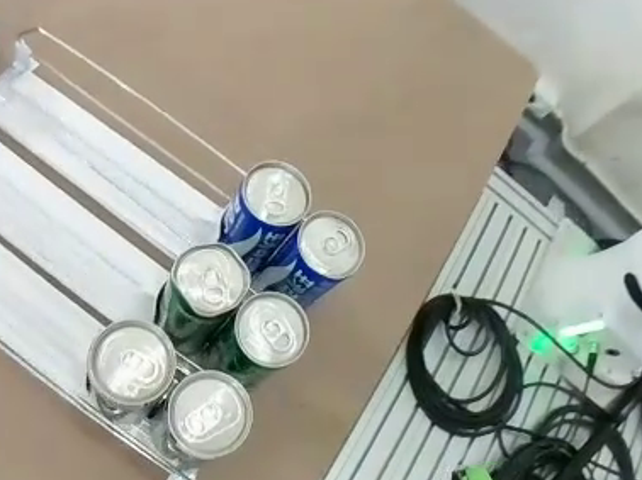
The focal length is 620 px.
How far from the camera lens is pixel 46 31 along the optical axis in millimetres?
578

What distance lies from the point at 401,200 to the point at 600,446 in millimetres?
454

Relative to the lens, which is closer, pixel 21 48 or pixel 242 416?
pixel 242 416

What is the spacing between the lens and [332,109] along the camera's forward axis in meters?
0.664

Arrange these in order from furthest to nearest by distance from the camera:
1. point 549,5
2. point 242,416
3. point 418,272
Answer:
point 549,5 → point 418,272 → point 242,416

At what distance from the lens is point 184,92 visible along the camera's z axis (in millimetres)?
607

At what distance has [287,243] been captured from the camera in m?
0.450

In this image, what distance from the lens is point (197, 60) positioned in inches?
24.70

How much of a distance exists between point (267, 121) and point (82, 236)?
227 mm

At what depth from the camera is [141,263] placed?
52.1cm

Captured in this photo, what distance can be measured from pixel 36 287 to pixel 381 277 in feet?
1.075

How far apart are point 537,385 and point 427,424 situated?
18.9cm

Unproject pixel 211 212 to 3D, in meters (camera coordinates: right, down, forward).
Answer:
(-0.101, -0.026, 0.562)

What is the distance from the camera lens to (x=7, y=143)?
20.36 inches

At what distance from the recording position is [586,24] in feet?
5.321

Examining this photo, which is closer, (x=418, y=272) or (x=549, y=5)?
(x=418, y=272)

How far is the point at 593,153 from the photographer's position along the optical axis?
6.348ft

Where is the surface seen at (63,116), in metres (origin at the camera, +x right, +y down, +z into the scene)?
(-0.244, -0.123, 0.546)

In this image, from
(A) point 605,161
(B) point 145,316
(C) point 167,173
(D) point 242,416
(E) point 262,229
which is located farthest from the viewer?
(A) point 605,161

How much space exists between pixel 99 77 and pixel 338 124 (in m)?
0.257

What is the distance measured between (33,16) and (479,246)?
2.121 ft

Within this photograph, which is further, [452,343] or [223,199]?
[452,343]

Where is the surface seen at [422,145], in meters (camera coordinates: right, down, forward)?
(0.115, -0.110, 0.692)
